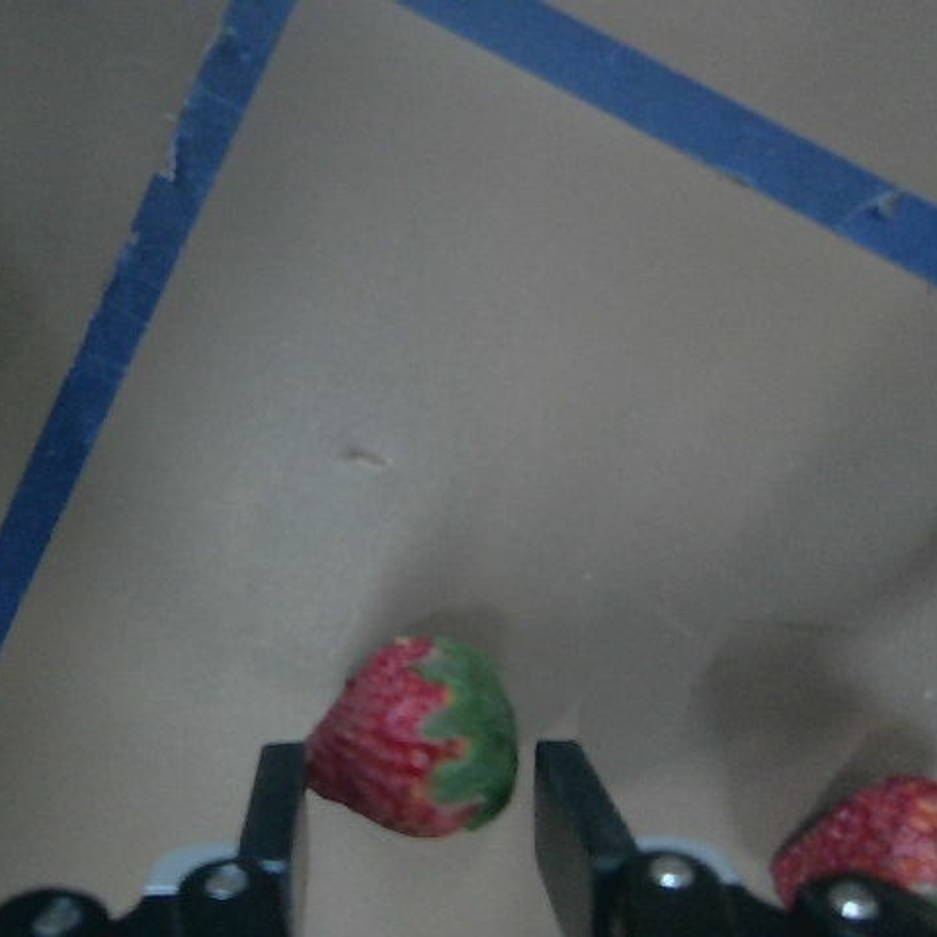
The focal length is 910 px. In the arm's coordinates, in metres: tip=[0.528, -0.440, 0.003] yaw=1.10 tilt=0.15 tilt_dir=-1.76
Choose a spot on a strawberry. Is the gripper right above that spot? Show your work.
Strawberry: at (414, 750)
Where the gripper would land: (419, 797)
Error right in the image ≈ 0.000 m
Error up in the image ≈ 0.017 m
Image right, in the arm's axes = (cos(yaw), sin(yaw)) = (cos(1.10), sin(1.10)) = (0.454, 0.891)
Image up, in the arm's axes = (-sin(yaw), cos(yaw)) = (-0.891, 0.454)
Move = error right × image right + error up × image up = 0.000 × (0.454, 0.891) + 0.017 × (-0.891, 0.454) = (-0.015, 0.008) m
New position = tip + move = (0.528, -0.440) + (-0.015, 0.008) = (0.513, -0.432) m
Length of the move = √((-0.015)² + 0.008²) = 0.017 m
Lined up (within 0.02 m)? 0.017 < 0.02, so yes
